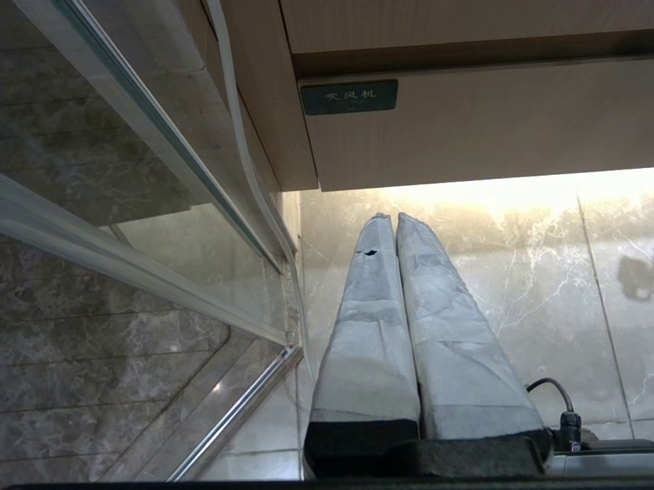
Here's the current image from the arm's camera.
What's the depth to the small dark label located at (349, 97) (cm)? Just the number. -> 47.4
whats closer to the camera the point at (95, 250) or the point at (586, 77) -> point at (95, 250)
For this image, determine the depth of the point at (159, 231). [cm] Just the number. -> 32.1
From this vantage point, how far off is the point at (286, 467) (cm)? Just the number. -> 79.8
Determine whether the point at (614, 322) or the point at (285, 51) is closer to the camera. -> point at (285, 51)
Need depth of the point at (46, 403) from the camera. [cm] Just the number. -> 84.3
